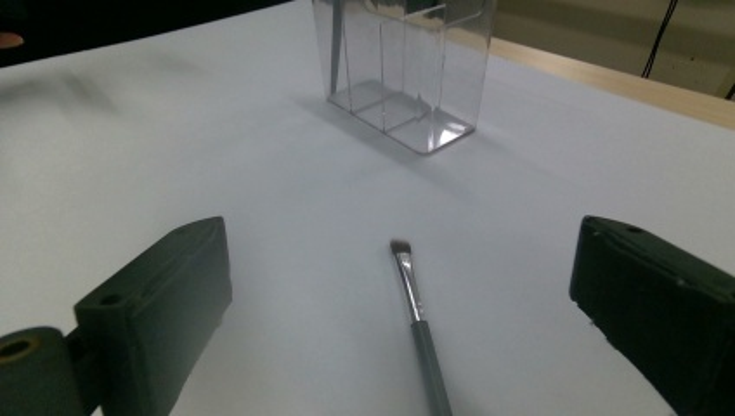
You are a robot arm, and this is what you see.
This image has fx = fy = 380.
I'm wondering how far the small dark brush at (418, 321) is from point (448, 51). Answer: They're about 6.0 inches apart.
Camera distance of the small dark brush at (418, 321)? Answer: The camera is 6.3 inches from the small dark brush at (418, 321).
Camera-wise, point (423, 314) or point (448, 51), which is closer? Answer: point (423, 314)
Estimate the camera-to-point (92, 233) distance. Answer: Estimated at 8.8 inches.
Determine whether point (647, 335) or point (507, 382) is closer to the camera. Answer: Closer: point (647, 335)
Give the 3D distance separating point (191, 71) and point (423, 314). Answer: Roughly 14.7 inches in a straight line.
